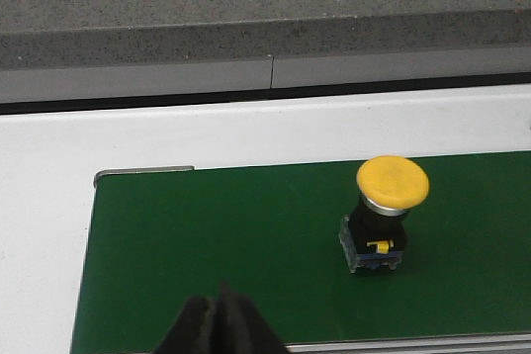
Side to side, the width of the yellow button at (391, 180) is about 3.8 centimetres.
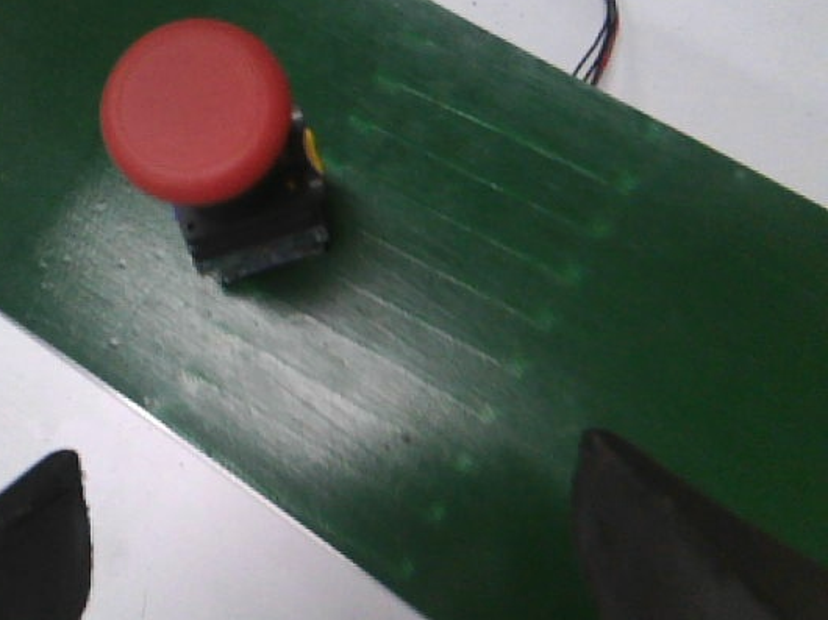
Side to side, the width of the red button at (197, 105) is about 3.9 centimetres.
